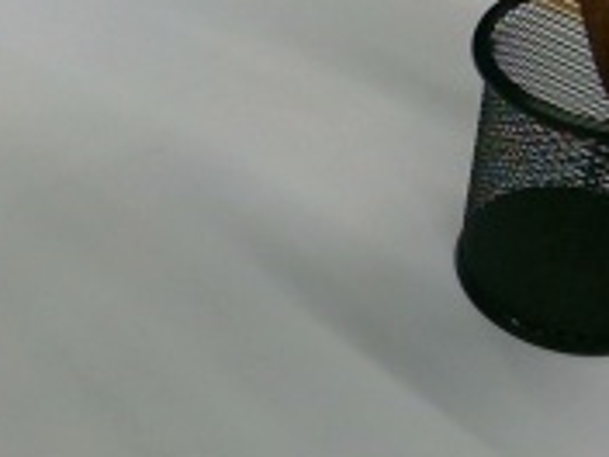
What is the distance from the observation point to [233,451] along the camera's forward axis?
0.810 ft

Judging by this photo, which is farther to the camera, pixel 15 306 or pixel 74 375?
pixel 15 306

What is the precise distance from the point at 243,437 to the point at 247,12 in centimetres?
28.5

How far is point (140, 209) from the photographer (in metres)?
0.333

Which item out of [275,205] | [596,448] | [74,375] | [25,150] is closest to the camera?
[596,448]

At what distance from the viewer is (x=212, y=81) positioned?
1.319 feet

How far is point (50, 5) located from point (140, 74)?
0.112 meters

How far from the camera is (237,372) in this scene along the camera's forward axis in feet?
0.883

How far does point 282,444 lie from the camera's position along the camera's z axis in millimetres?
248

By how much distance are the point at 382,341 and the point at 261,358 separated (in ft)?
0.146

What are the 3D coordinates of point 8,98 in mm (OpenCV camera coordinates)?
(-163, -71, 400)

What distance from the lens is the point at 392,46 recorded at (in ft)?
1.369

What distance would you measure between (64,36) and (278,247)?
0.738 feet

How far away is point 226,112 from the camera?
381 mm

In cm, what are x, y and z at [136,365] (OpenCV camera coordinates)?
(-6.2, 5.0, 27.2)

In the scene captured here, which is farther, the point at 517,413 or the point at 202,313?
the point at 202,313

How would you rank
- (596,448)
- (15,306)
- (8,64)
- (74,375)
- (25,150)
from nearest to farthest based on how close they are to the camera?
(596,448), (74,375), (15,306), (25,150), (8,64)

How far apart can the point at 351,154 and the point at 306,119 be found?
3.5 centimetres

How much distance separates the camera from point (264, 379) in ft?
0.875

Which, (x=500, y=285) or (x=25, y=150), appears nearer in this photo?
(x=500, y=285)

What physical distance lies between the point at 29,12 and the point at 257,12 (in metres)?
0.149

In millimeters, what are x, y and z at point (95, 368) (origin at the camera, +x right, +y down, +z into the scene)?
(-77, 52, 272)

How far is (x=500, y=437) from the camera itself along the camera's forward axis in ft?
0.816
